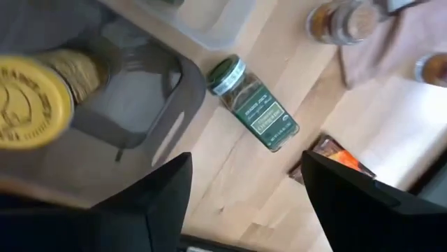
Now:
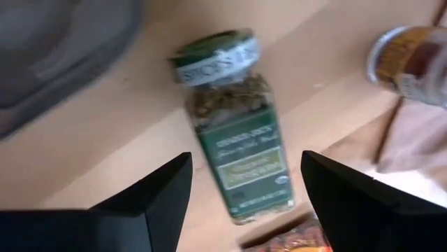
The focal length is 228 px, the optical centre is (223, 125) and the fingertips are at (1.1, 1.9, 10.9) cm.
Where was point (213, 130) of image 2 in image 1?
[240, 109]
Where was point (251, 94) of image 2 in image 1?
[250, 84]
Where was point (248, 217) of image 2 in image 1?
[278, 145]
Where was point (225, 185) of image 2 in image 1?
[258, 133]
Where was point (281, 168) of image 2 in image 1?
[282, 112]
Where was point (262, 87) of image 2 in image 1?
[253, 78]
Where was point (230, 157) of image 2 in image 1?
[254, 118]
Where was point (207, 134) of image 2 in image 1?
[238, 112]
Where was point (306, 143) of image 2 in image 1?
[296, 93]
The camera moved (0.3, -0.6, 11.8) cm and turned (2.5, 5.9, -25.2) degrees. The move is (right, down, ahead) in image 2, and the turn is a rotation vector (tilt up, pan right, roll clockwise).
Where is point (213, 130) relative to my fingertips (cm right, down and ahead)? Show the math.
Same point in image 1: (240, 109)
Lens distortion: small
Corrected for the turn = (240, 109) rotated by (-2.5, -5.9, 25.2) degrees = (220, 122)
Shift in y = 122 - 130 = -8 px, too small to triangulate
Depth by eye: about 11.3 cm
Right of the camera = (x - centre x) * depth / focal length = (213 - 223) * 11.3 / 228 = -0.5 cm
Down from the camera = (y - centre y) * depth / focal length = (130 - 125) * 11.3 / 228 = 0.2 cm
Offset = (right, down, depth) - fingertips = (-0.5, 0.2, 11.3) - (1.1, 1.9, 10.9) = (-1.6, -1.7, 0.4) cm
Between the fingers? maybe
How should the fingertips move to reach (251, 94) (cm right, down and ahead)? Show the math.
Same point in image 1: (250, 84)
Lens distortion: small, but the point shifts too little to triangulate reliably
Depth by eye: about 11.1 cm
Right of the camera = (x - centre x) * depth / focal length = (251 - 223) * 11.1 / 228 = 1.4 cm
Down from the camera = (y - centre y) * depth / focal length = (94 - 125) * 11.1 / 228 = -1.5 cm
Offset = (right, down, depth) - fingertips = (1.4, -1.5, 11.1) - (1.1, 1.9, 10.9) = (0.3, -3.4, 0.2) cm
Between the fingers? no
